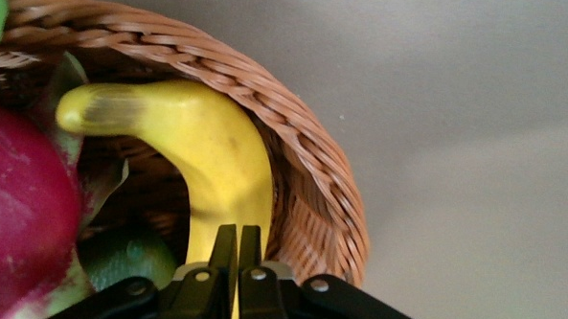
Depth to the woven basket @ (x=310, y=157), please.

14.4 centimeters

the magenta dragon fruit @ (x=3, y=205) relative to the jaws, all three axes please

left 7.6 centimeters, up 3.3 centimeters and back 3.8 centimeters

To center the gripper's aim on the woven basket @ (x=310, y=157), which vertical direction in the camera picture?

up

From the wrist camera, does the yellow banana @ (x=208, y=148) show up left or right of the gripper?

left

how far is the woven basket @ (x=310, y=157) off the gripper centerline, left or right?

right 2.9 centimeters

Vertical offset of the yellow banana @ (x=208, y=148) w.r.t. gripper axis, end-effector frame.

up 4.7 centimeters

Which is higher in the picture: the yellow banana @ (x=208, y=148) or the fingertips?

the yellow banana @ (x=208, y=148)

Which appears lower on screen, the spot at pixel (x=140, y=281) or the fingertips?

the spot at pixel (x=140, y=281)

